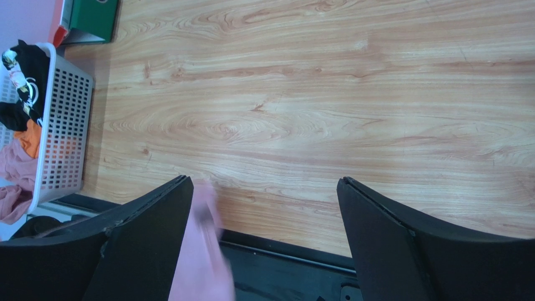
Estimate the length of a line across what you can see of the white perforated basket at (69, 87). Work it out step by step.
Actual size ≈ 29.0 cm
Edge pixels: (57, 197), (65, 60)
Apparent size = √((65 − 57)² + (197 − 60)²) = 137 px
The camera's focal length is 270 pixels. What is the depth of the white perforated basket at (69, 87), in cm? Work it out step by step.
Distance from the camera = focal length × actual size / apparent size = 270 × 29.0 / 137 = 57.2 cm
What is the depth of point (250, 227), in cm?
43.0
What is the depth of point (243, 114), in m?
0.450
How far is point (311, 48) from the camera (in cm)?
40.8
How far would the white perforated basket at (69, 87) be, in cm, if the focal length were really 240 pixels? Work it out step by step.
Distance from the camera = focal length × actual size / apparent size = 240 × 29.0 / 137 = 50.8 cm
